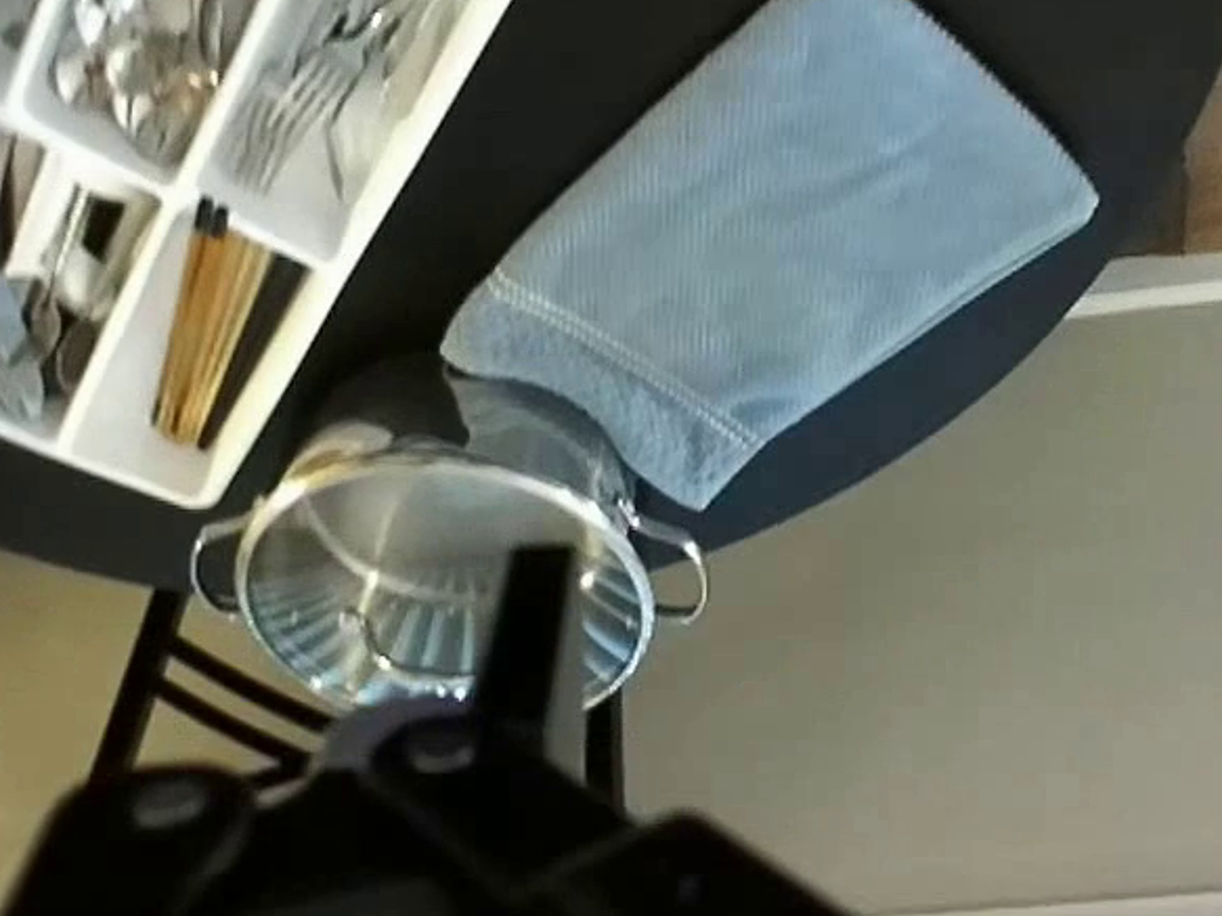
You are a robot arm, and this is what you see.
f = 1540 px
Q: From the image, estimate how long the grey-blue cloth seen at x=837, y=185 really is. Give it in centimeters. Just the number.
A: 30.9
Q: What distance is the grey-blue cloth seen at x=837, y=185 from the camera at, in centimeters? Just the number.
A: 84.4
